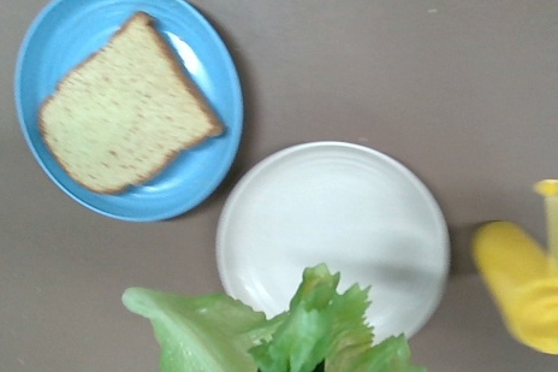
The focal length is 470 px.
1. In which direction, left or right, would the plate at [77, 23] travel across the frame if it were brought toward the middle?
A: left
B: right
B
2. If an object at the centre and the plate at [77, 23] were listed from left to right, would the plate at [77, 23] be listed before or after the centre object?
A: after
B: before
B
